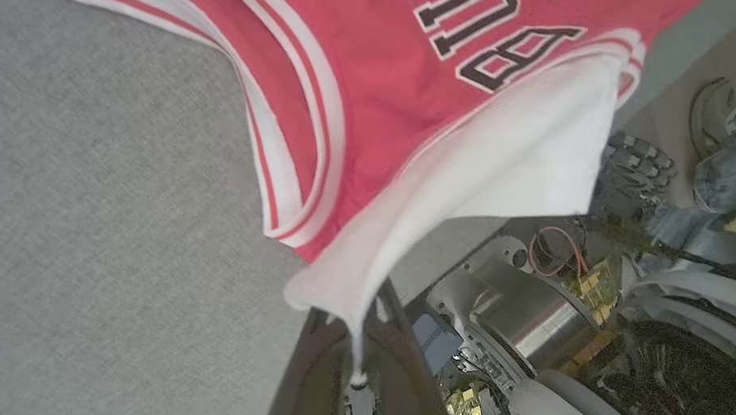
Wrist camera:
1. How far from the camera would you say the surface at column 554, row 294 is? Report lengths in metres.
0.459 m
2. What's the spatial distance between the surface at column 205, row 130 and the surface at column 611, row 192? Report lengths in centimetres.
58.5 cm
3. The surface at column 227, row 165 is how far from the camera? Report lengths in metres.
0.196 m
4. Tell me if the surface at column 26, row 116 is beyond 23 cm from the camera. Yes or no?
no
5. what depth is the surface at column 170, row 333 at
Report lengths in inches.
8.3 in
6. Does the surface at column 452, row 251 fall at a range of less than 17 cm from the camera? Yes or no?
no
